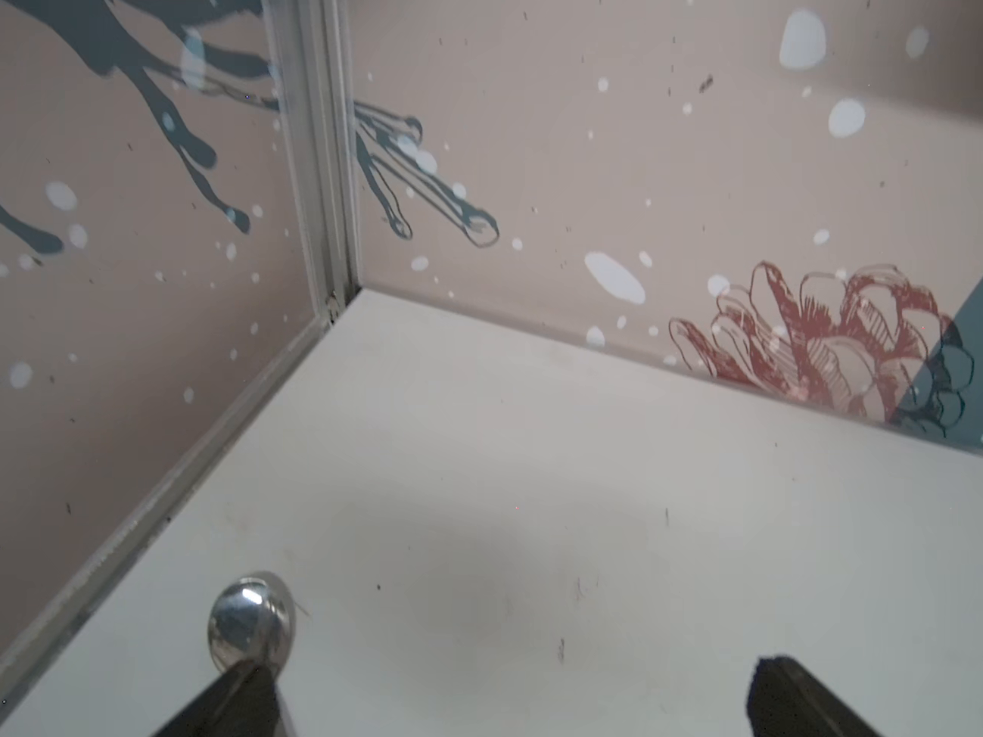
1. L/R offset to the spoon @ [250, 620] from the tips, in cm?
13.9 centimetres to the left, more or less.
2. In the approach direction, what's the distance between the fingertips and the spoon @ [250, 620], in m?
Something like 0.123 metres.
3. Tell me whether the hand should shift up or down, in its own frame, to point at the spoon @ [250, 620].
Move the gripper down.
